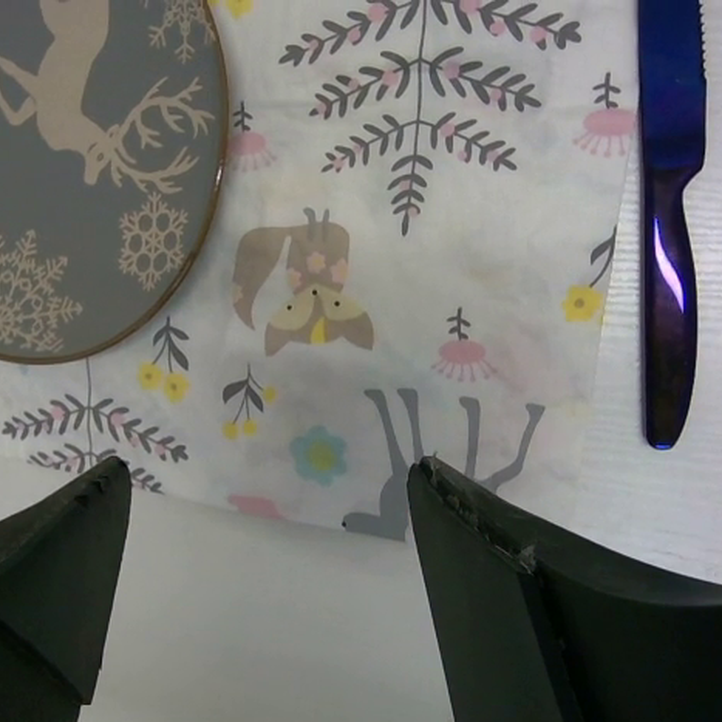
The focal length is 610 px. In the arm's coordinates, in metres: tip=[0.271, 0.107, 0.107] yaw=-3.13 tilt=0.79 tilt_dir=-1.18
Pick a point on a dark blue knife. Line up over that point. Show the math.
Dark blue knife: at (673, 68)
Where the gripper would land: (368, 396)
Error right in the image ≈ 0.105 m
Error up in the image ≈ 0.120 m
Image right, in the arm's axes = (cos(yaw), sin(yaw)) = (cos(-3.13), sin(-3.13)) = (-1.000, -0.012)
Image up, in the arm's axes = (-sin(yaw), cos(yaw)) = (0.012, -1.000)
Move = error right × image right + error up × image up = 0.105 × (-1.000, -0.012) + 0.120 × (0.012, -1.000) = (-0.104, -0.121) m
Target = tip + move = (0.271, 0.107) + (-0.104, -0.121) = (0.167, -0.014) m
Distance to move = √((-0.104)² + (-0.121)²) = 0.160 m
Lined up before the move (within 0.02 m)? 0.160 ≥ 0.02, so no
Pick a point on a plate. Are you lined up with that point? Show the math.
Plate: at (40, 139)
Where the gripper would land: (368, 396)
Error right in the image ≈ -0.158 m
Error up in the image ≈ 0.118 m
Image right, in the arm's axes = (cos(yaw), sin(yaw)) = (cos(-3.13), sin(-3.13)) = (-1.000, -0.012)
Image up, in the arm's axes = (-sin(yaw), cos(yaw)) = (0.012, -1.000)
Move = error right × image right + error up × image up = -0.158 × (-1.000, -0.012) + 0.118 × (0.012, -1.000) = (0.159, -0.116) m
Target = tip + move = (0.271, 0.107) + (0.159, -0.116) = (0.430, -0.009) m
Distance to move = √(0.159² + (-0.116)²) = 0.197 m
Lined up (within 0.02 m)? 0.197 ≥ 0.02, so no
